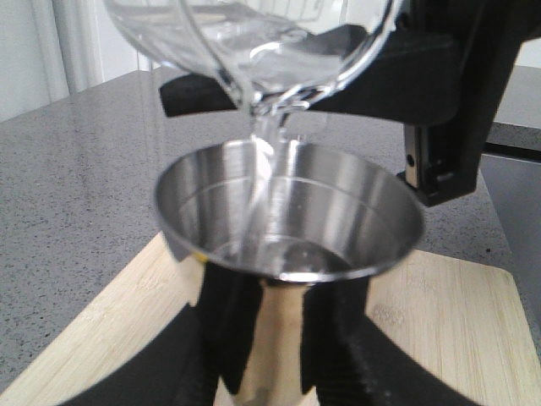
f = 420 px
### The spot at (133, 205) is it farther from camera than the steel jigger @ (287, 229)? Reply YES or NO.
YES.

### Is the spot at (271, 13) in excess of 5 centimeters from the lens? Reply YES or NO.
YES.

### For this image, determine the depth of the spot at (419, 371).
The depth is 7.2 centimeters.

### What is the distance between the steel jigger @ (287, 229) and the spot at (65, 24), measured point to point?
Approximately 69.7 centimeters.

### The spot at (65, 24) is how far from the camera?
That's 65.7 centimeters.

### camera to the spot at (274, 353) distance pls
It's roughly 6.9 centimeters from the lens.

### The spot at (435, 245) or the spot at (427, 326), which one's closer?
It looks like the spot at (427, 326) is nearer.

